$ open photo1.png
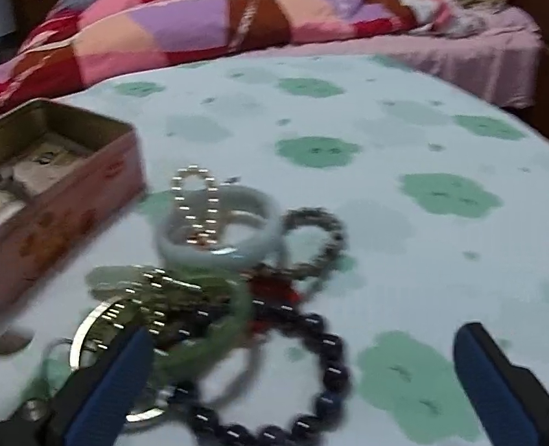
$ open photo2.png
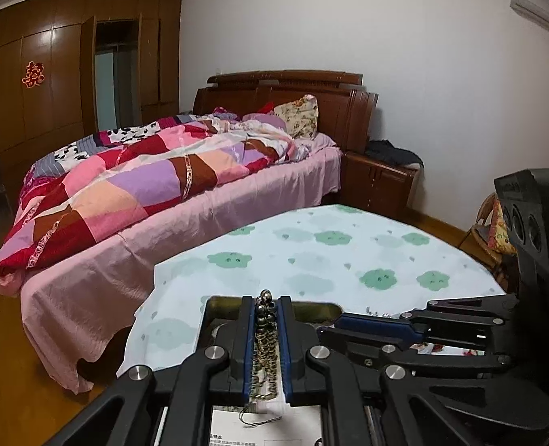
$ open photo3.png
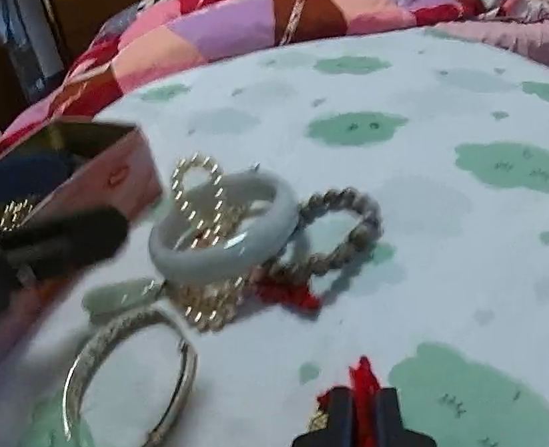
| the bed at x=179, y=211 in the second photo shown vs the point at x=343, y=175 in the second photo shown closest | the bed at x=179, y=211 in the second photo shown |
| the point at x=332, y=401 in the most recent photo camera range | 10.4 centimetres |
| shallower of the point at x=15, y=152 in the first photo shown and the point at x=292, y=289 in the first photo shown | the point at x=292, y=289 in the first photo shown |
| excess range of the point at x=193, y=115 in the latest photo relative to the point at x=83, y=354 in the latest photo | 17.7 centimetres |
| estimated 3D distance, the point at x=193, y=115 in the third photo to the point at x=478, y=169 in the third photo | 24.3 centimetres |
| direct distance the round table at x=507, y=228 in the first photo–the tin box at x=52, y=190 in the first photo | 28.6 centimetres |
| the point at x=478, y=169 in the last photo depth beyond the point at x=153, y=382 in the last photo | 5.1 centimetres |
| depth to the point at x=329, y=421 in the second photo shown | 4.8 centimetres |
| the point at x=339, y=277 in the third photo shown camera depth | 17.0 centimetres |
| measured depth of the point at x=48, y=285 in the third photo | 21.0 centimetres |
